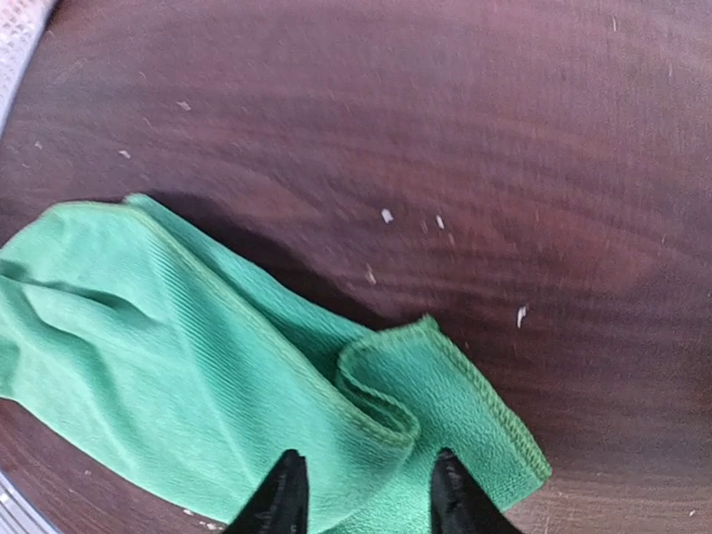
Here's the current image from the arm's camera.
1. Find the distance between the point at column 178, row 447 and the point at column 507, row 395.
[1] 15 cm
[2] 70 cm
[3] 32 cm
[1] 15 cm
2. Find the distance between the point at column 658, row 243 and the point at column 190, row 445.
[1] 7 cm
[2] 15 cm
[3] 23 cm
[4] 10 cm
[3] 23 cm
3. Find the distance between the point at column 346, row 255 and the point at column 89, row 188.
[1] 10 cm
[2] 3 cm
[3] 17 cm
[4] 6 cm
[3] 17 cm
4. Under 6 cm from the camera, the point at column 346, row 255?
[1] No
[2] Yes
[1] No
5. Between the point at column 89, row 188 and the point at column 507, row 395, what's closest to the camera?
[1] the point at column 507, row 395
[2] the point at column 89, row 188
[1] the point at column 507, row 395
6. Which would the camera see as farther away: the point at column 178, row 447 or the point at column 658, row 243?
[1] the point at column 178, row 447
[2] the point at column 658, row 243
[1] the point at column 178, row 447
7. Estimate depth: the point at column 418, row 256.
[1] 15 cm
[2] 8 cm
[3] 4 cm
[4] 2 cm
[1] 15 cm
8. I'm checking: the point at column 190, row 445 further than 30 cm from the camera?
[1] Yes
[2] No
[2] No
